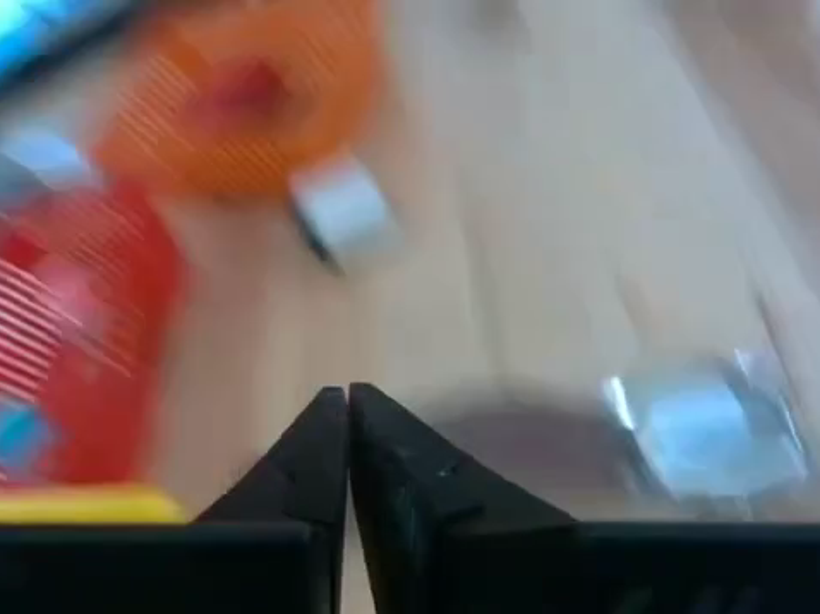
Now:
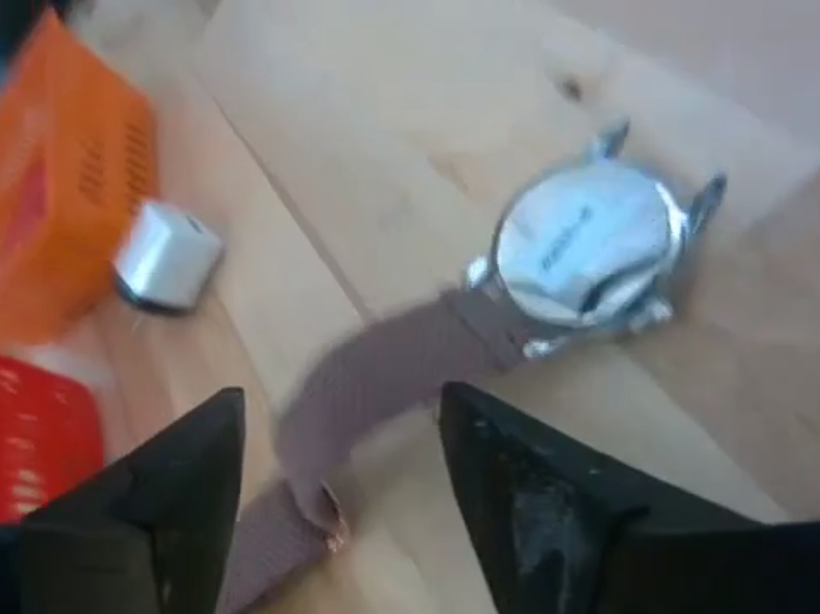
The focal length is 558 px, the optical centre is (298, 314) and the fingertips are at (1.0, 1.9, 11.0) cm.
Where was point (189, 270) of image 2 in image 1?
[357, 231]
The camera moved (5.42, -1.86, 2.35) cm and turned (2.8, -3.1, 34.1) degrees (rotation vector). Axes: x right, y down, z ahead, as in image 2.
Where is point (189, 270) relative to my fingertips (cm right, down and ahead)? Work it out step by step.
Same point in image 1: (357, 231)
Lens distortion: small
Without the rotation = (357, 231) rotated by (-2.8, 3.1, -34.1) degrees = (337, 229)
Parallax in x = 337 - 189 = 148 px
Pixels from centre = 337 - 298 = 39 px
Depth = (focal length × move right - pixels from centre × move ahead) / parallax = (558 × 5.42 - 39 × 2.35) / 148 = (3024.36 - 91.65) / 148 = 2932.71 / 148 = 19.8 cm
Right of the camera = (x - centre x) × depth / focal length = (189 - 298) × 19.8 / 558 = -3.9 cm
Down from the camera = (y - centre y) × depth / focal length = (270 - 314) × 19.8 / 558 = -1.6 cm
Offset = (right, down, depth) - fingertips = (-3.9, -1.6, 19.8) - (1.0, 1.9, 11.0) = (-4.9, -3.5, 8.8) cm
Between the fingers? no
